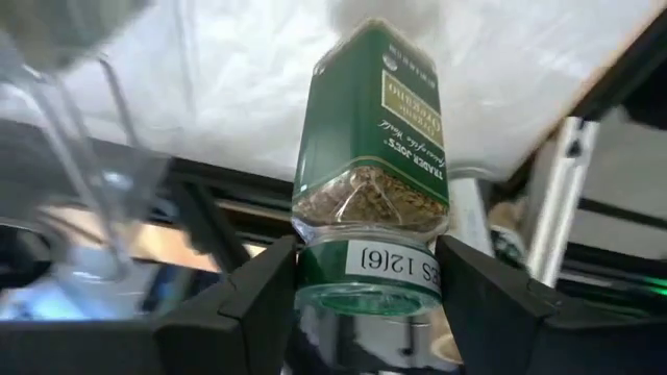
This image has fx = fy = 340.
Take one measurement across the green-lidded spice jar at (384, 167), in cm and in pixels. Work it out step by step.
Actual size ≈ 5.3 cm
Endpoints: (299, 162), (445, 171)
Apparent size = sqrt((445 - 299)^2 + (171 - 162)^2) = 146 px
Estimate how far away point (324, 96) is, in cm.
12.9
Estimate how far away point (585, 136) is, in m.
0.195
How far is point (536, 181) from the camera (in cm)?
20.9
